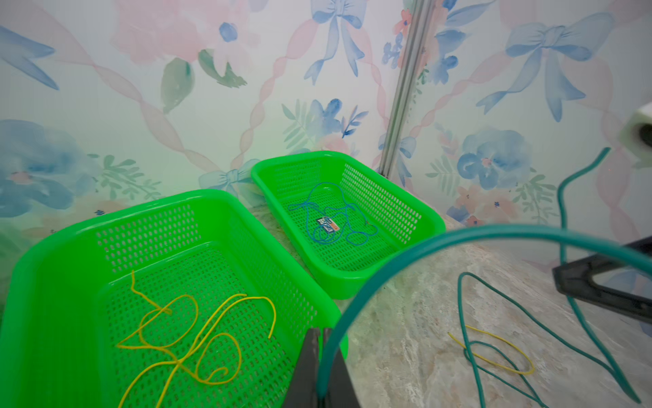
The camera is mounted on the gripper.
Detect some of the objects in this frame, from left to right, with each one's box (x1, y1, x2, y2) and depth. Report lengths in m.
green plastic basket: [0, 190, 340, 408], 0.296 m
green plastic basket: [252, 151, 445, 299], 0.423 m
blue string: [288, 182, 379, 246], 0.491 m
small printed card: [317, 217, 340, 233], 0.524 m

